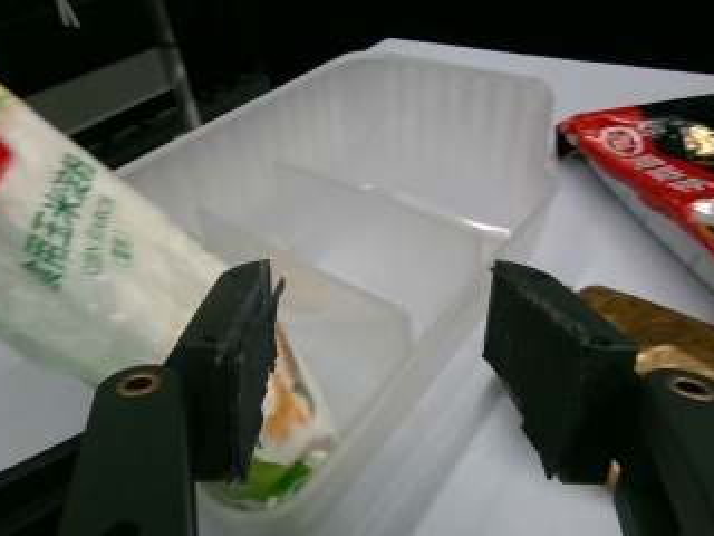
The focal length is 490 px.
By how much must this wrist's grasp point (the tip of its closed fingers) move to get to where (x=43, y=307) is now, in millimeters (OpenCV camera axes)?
(-91, 3, 15)

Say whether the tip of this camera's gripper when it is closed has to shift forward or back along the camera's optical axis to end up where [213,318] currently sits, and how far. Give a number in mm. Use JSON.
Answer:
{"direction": "back", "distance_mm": 36}

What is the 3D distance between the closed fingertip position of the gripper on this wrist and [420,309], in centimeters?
14.6

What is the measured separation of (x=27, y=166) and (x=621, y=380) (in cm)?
16.1

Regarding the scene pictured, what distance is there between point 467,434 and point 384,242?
0.317ft

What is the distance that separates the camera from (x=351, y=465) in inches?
6.74

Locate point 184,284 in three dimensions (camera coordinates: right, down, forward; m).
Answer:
(-0.060, 0.006, 0.165)

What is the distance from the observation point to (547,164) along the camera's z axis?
0.255 m

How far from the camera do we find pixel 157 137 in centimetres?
189.7

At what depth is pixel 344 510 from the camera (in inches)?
7.41

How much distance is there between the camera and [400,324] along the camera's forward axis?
0.590 ft

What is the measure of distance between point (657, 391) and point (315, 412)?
0.117 m

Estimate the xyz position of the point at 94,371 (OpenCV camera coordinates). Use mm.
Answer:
(-74, 29, 134)

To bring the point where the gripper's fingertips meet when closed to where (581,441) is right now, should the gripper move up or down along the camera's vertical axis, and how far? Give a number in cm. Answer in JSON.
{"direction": "down", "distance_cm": 1.9}

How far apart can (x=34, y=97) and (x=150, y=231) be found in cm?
155.0

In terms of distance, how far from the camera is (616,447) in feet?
0.243

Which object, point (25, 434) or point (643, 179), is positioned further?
point (643, 179)

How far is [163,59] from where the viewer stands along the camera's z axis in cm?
160.6

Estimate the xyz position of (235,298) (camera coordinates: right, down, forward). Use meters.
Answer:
(-0.021, 0.005, 0.084)

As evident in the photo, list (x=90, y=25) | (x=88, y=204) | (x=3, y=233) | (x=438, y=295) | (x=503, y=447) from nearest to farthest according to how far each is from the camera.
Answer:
(x=3, y=233)
(x=88, y=204)
(x=503, y=447)
(x=438, y=295)
(x=90, y=25)

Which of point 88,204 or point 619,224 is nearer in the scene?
point 88,204

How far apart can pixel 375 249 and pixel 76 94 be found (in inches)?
62.01

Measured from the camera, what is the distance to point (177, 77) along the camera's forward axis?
5.335 ft

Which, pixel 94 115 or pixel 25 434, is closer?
pixel 25 434

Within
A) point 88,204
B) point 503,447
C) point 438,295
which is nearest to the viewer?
point 88,204

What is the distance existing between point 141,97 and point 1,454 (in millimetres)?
1660

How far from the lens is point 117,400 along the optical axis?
6.1cm
